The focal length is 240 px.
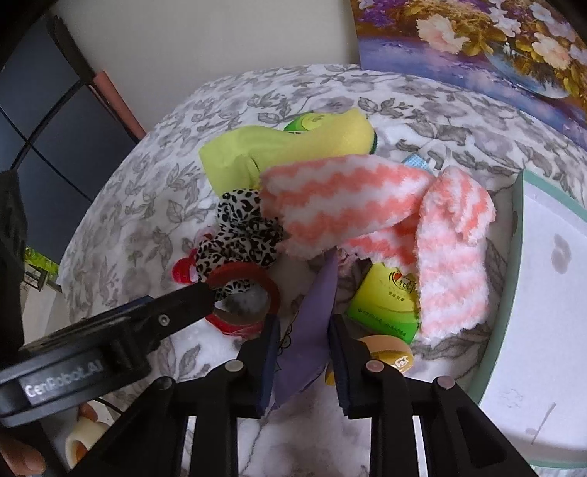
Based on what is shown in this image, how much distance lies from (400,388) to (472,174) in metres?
0.223

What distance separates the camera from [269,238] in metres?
0.185

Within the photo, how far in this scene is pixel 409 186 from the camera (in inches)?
4.43

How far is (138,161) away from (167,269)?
0.366 meters

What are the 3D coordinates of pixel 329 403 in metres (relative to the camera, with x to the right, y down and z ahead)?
(0.024, 0.110, 0.130)

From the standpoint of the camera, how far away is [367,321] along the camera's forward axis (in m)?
0.131

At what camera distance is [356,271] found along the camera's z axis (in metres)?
0.172

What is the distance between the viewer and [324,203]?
107 millimetres

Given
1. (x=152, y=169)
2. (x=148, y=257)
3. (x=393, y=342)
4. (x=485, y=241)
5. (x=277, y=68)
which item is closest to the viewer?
(x=393, y=342)

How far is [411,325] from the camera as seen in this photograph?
4.82 inches

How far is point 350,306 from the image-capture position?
0.139 m

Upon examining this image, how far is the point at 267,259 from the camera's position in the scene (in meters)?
0.180

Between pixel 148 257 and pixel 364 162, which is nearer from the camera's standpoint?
pixel 364 162

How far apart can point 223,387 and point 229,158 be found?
274 mm

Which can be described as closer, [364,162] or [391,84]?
[364,162]

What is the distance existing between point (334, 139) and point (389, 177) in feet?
0.193

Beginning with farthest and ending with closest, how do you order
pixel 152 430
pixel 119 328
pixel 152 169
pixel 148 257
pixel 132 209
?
pixel 152 169
pixel 132 209
pixel 148 257
pixel 119 328
pixel 152 430

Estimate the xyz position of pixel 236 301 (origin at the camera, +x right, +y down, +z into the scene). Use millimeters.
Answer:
(-48, 52, 190)

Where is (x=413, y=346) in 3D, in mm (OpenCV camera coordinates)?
(81, 72, 134)

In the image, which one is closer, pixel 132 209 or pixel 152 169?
pixel 132 209

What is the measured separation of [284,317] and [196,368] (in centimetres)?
9.1

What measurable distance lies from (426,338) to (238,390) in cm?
13.0

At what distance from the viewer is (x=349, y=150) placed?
14.6 centimetres
